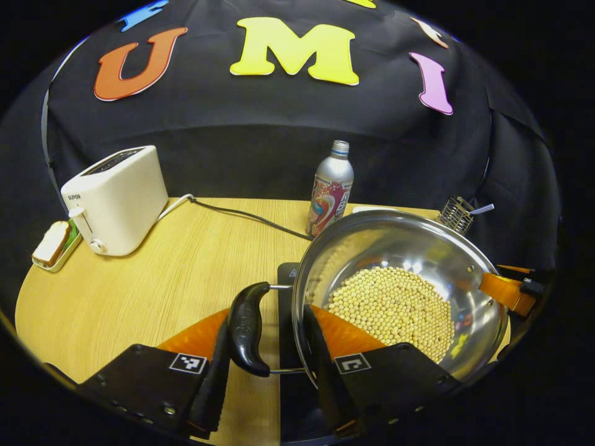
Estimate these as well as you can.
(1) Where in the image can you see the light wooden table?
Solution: 154,285
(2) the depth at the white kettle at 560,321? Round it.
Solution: Not in view.
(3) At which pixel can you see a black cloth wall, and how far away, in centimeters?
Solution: 265,155, 51 cm
